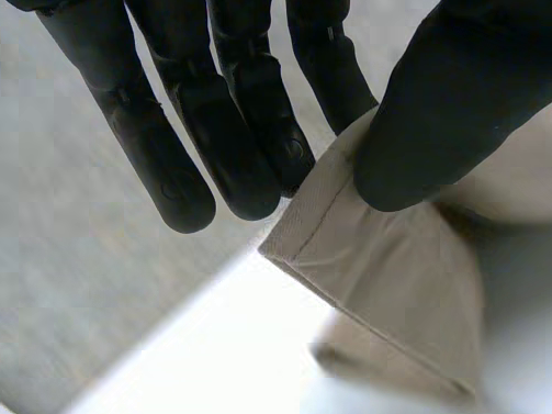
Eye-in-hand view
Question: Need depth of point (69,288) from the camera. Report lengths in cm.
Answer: about 61.3 centimeters

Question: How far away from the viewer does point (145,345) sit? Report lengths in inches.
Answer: about 24.4 inches

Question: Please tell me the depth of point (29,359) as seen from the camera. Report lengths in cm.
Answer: about 60.8 centimeters

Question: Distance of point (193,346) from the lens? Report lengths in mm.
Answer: about 533 millimeters

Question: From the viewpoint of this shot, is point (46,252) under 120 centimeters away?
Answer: yes

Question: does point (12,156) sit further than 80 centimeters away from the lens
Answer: no

